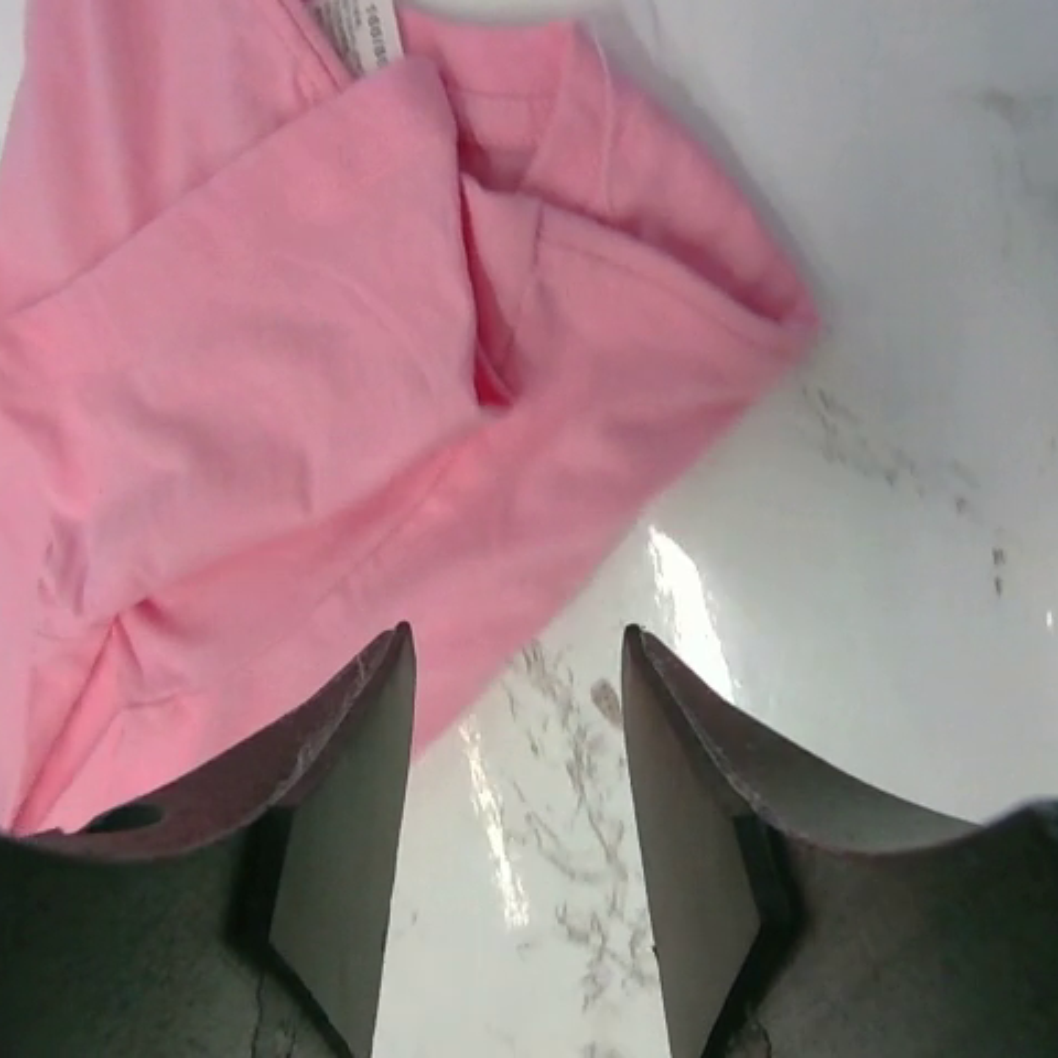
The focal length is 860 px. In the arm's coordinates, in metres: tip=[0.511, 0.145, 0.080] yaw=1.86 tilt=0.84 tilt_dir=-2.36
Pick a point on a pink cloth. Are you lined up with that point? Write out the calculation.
Pink cloth: pixel (322, 362)
Spot straight below the gripper: (644, 582)
Gap right in the image ≈ -0.084 m
Gap up in the image ≈ 0.053 m
Image right, in the arm's axes = (cos(yaw), sin(yaw)) = (cos(1.86), sin(1.86)) = (-0.285, 0.958)
Image up, in the arm's axes = (-sin(yaw), cos(yaw)) = (-0.958, -0.285)
Move = gap right × image right + gap up × image up = -0.084 × (-0.285, 0.958) + 0.053 × (-0.958, -0.285) = (-0.027, -0.096) m
Goal = tip + move = (0.511, 0.145) + (-0.027, -0.096) = (0.484, 0.049) m
Length of the move = √((-0.027)² + (-0.096)²) = 0.100 m
Lined up (within 0.02 m)? 0.100 ≥ 0.02, so no
